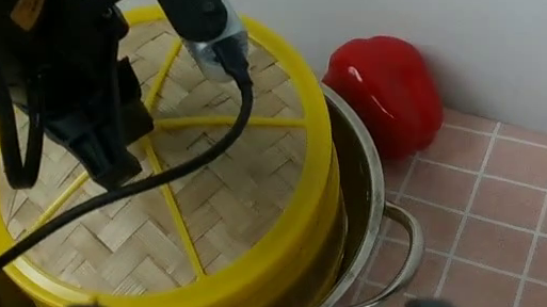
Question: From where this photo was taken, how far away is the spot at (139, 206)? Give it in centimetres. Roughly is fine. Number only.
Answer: 58

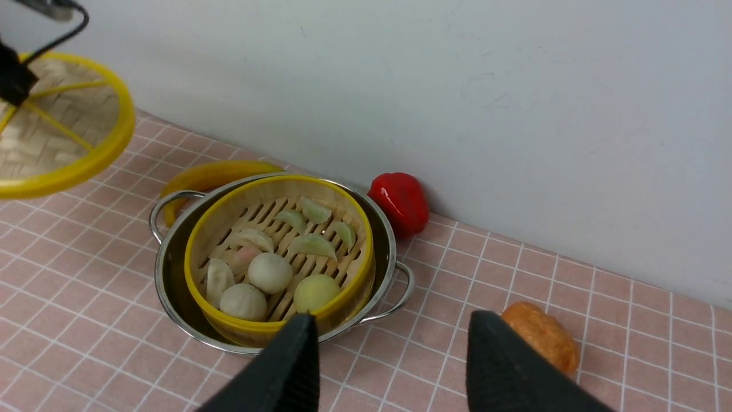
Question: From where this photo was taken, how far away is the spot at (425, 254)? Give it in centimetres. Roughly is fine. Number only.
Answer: 71

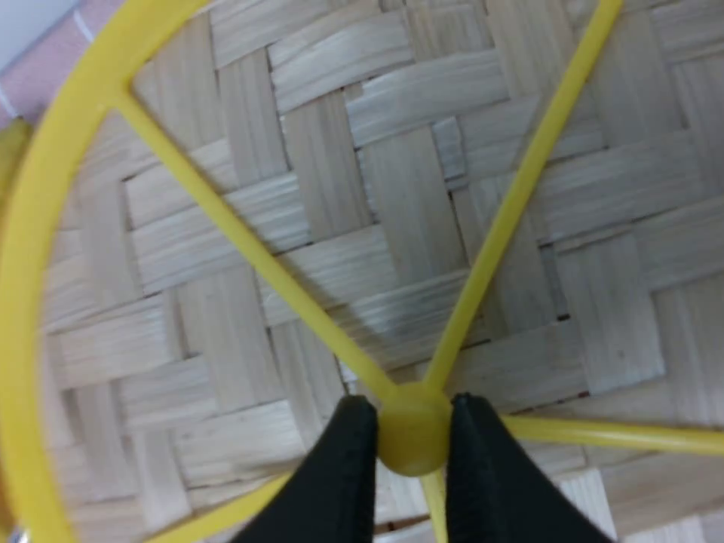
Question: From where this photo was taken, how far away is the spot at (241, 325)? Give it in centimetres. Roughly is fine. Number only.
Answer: 14

